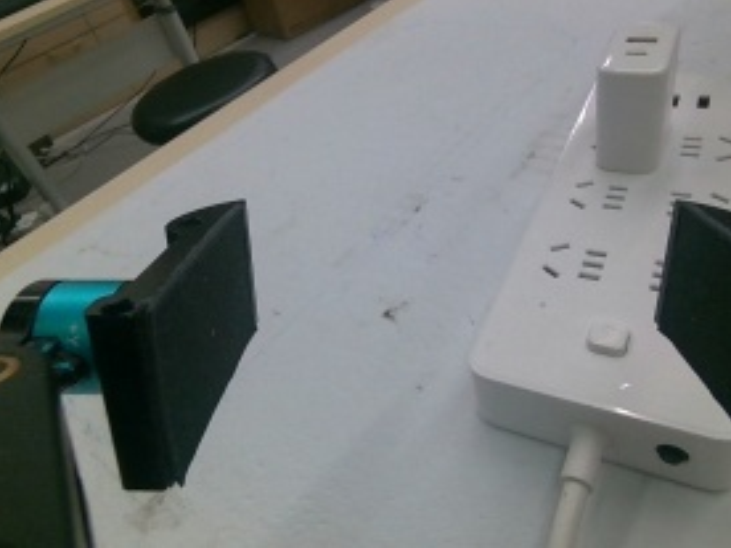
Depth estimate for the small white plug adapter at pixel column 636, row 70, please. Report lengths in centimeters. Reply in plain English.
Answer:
The depth of the small white plug adapter at pixel column 636, row 70 is 22.6 centimeters.
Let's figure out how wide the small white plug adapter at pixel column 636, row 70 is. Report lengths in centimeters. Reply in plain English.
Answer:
The span of the small white plug adapter at pixel column 636, row 70 from edge to edge is 2.9 centimeters.
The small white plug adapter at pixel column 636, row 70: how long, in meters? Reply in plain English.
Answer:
Tip to tip, the small white plug adapter at pixel column 636, row 70 measures about 0.063 meters.
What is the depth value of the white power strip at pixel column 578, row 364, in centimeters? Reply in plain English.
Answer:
From where the picture was taken, the white power strip at pixel column 578, row 364 is about 18.7 centimeters away.
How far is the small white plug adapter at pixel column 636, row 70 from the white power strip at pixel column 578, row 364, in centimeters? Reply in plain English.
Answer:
The straight-line distance between the small white plug adapter at pixel column 636, row 70 and the white power strip at pixel column 578, row 364 is 11.9 centimeters.
